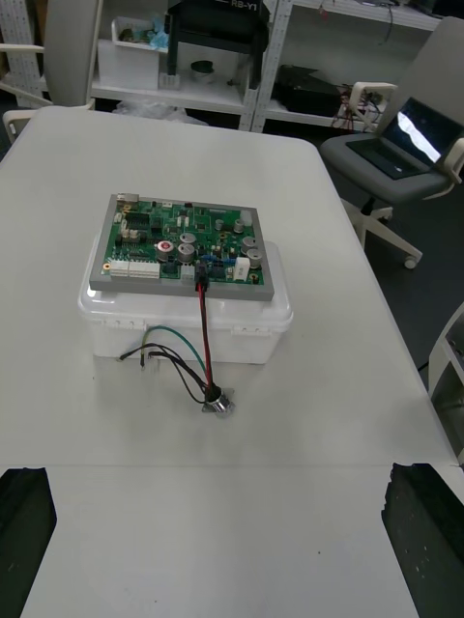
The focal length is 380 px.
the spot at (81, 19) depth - 97.5 cm.
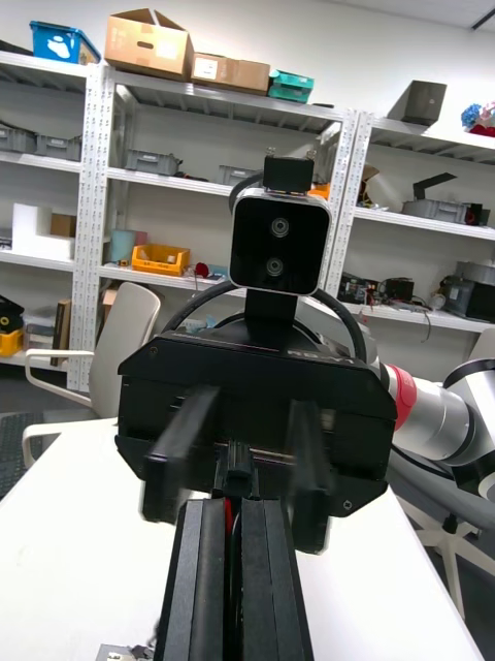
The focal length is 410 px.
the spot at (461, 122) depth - 267.1 cm.
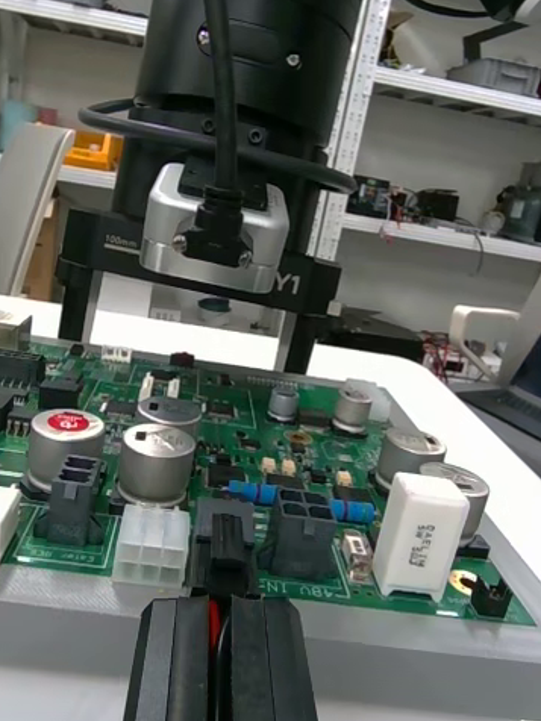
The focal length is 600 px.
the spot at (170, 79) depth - 21.9 cm.
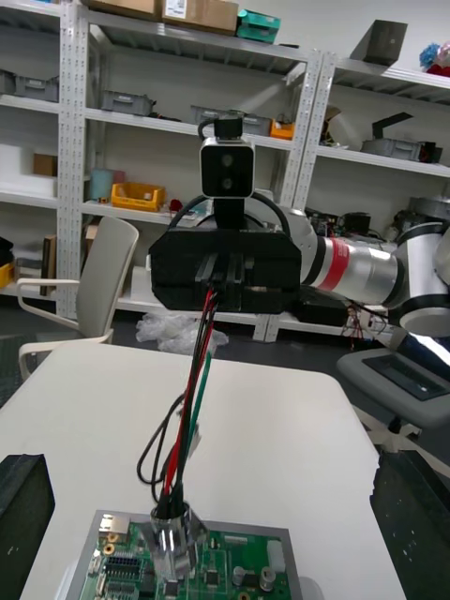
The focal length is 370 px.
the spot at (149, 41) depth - 245.5 cm.
